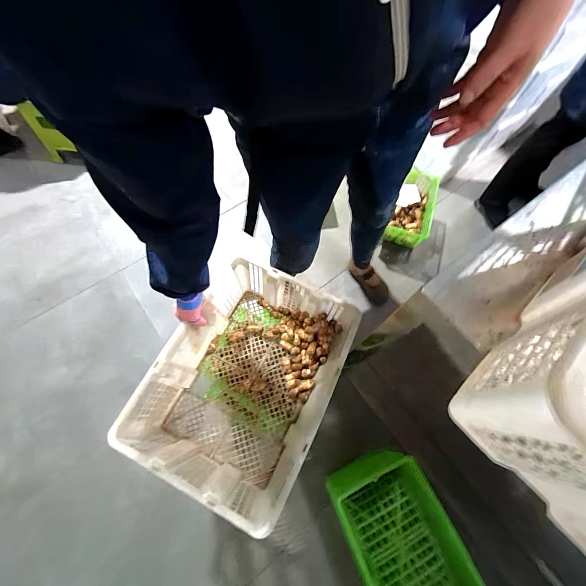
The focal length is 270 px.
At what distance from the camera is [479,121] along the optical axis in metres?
0.30

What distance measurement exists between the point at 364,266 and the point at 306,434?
2.382 ft

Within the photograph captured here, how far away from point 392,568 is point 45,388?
1.26 metres

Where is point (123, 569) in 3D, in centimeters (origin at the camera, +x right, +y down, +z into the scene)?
(-56.2, 91.8, 89.5)

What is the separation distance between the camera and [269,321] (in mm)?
762

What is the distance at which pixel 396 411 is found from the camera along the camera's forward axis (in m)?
0.93

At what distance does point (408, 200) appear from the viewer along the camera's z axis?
1142 millimetres

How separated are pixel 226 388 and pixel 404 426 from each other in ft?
2.03

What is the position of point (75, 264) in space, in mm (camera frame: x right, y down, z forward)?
(-988, -131, 1225)

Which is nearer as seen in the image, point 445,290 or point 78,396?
point 445,290

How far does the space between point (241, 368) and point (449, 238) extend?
1.30 m

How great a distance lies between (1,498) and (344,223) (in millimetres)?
1637

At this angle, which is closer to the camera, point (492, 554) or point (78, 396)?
point (492, 554)

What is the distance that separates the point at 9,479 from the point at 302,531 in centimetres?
101.4

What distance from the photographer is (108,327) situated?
44.66 inches

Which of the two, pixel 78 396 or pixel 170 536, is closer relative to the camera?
pixel 170 536

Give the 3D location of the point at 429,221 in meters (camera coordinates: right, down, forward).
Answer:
(0.542, -0.285, 1.074)

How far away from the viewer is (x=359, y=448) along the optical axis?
959mm

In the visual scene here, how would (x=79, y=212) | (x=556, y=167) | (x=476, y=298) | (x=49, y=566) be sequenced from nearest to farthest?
(x=476, y=298) → (x=49, y=566) → (x=556, y=167) → (x=79, y=212)

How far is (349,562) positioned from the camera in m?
0.80

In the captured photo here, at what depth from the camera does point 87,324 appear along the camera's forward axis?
3.656ft

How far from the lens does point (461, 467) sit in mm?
795

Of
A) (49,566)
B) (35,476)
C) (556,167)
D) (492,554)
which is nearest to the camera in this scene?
(492,554)
